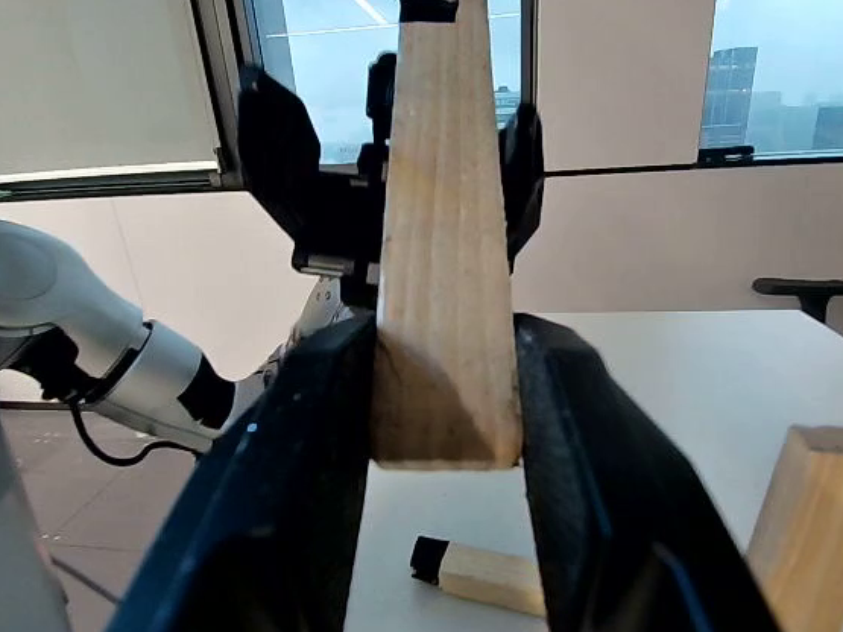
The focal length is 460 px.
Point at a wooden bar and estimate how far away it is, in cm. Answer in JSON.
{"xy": [441, 242], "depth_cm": 10.4}
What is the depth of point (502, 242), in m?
0.107
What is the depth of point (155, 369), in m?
0.295
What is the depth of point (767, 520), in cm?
18.5
